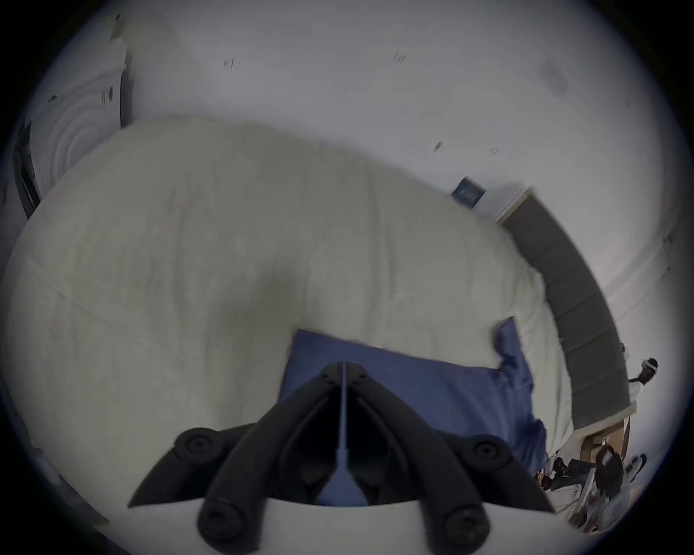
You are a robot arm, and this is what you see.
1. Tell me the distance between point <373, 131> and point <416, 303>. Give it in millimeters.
~754 millimeters.
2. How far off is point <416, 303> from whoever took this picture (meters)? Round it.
~0.34 meters.
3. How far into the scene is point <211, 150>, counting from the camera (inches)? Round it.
~15 inches.
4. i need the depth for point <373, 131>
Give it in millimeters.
~709 millimeters.
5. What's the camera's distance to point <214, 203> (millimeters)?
~292 millimeters.
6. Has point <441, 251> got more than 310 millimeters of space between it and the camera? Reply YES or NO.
YES.
